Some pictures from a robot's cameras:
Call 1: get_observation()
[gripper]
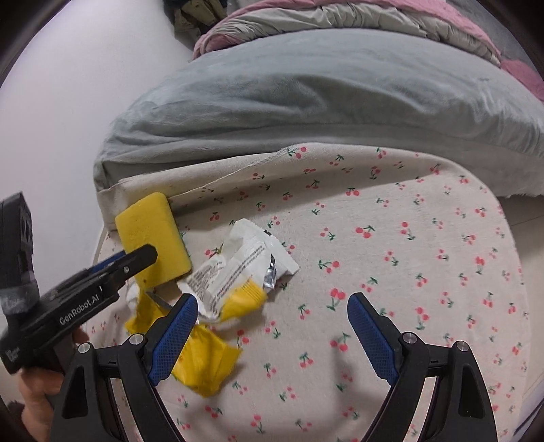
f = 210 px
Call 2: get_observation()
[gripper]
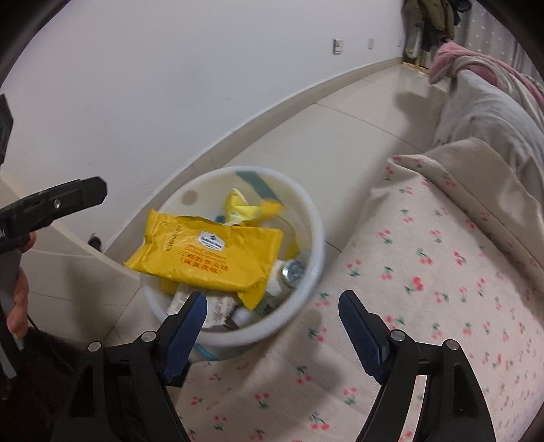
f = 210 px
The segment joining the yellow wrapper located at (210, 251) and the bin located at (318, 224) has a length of 0.09 meters.
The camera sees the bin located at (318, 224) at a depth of 0.18 meters.
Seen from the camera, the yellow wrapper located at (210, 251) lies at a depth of 0.17 meters.
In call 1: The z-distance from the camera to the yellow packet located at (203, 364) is 0.13 meters.
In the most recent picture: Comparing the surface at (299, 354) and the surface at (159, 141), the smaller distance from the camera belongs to the surface at (299, 354).
